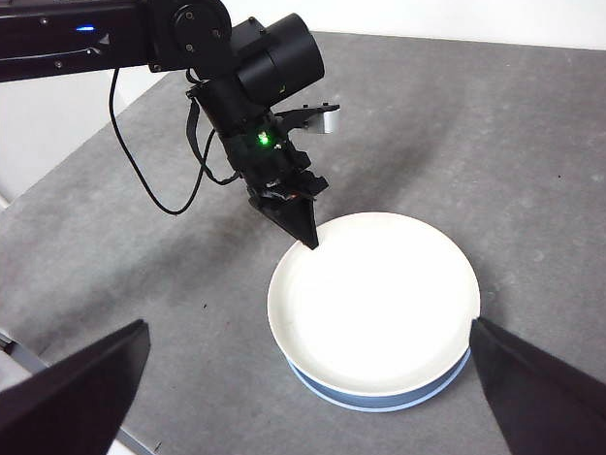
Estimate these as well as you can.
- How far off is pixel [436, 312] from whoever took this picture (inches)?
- Close to 16.6 in.
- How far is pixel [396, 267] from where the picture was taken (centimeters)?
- Roughly 45.7 cm.
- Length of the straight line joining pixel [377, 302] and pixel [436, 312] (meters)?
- Just about 0.059 m.
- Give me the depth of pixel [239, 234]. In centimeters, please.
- Around 59.5 cm.
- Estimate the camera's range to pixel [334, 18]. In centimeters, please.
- About 89.6 cm from the camera.
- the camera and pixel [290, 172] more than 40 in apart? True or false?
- False
